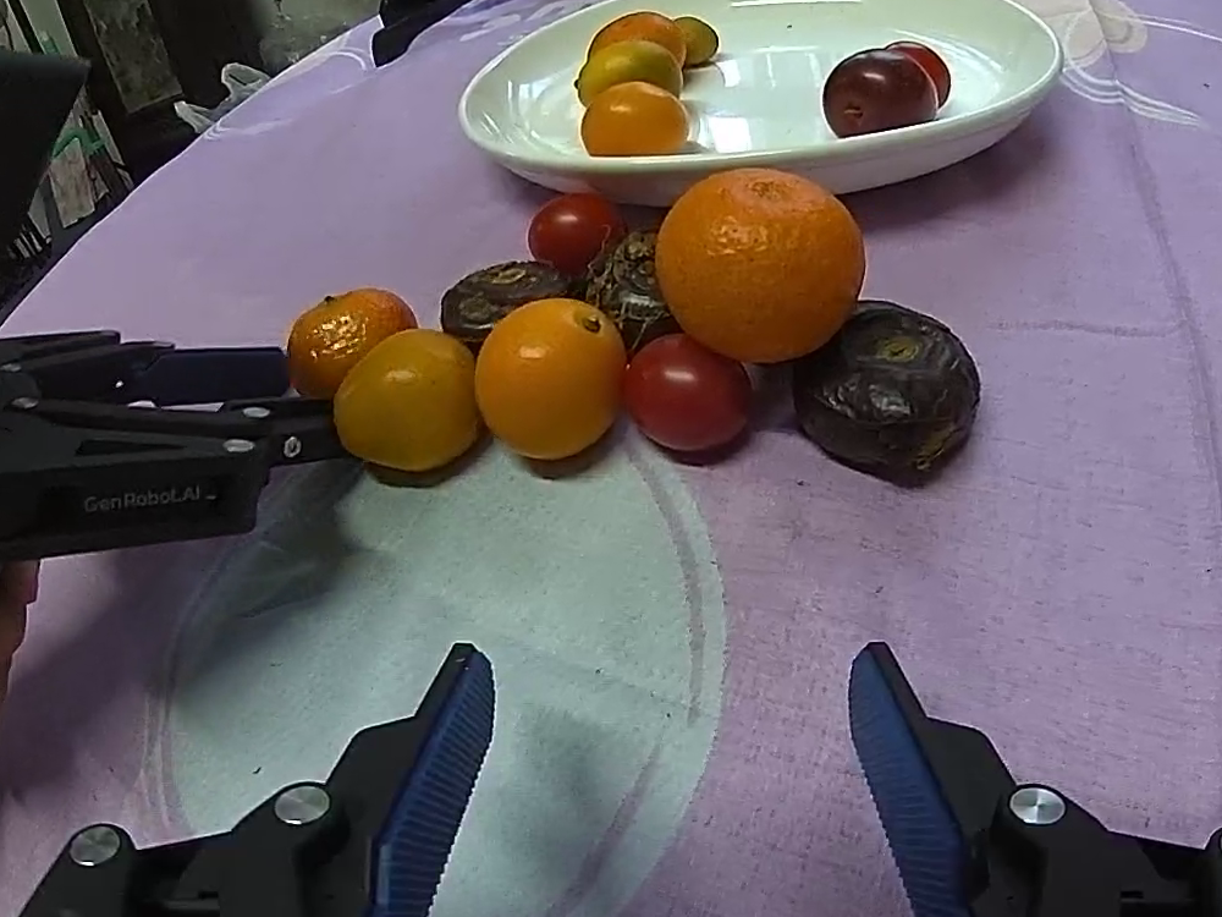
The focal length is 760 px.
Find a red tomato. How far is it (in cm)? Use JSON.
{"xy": [686, 399], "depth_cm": 16.7}
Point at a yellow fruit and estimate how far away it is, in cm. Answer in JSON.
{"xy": [408, 410], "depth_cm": 18.0}
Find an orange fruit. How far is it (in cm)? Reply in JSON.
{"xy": [761, 261], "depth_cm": 14.7}
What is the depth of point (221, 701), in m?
0.161
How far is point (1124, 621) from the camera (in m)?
0.130
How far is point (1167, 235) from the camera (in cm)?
19.8
